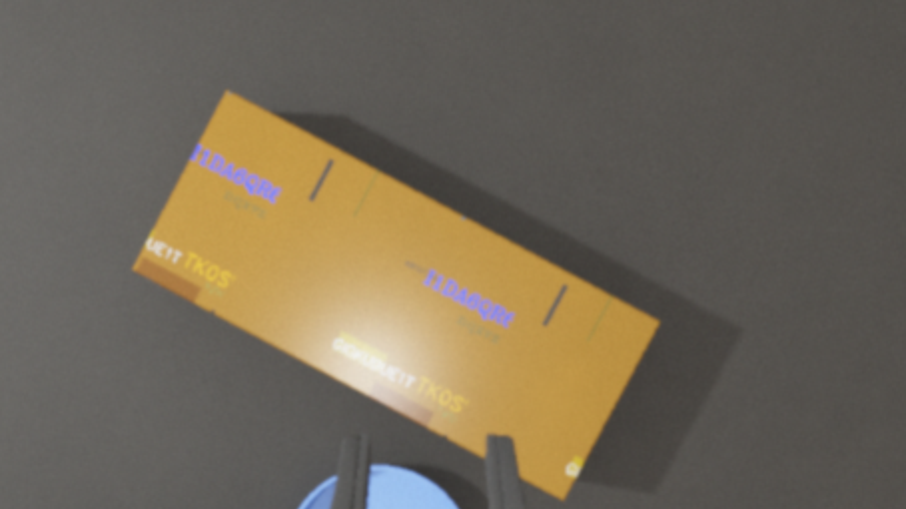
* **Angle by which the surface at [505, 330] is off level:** 0 deg
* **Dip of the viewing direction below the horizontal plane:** 88 deg
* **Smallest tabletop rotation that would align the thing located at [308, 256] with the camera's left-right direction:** 28 deg
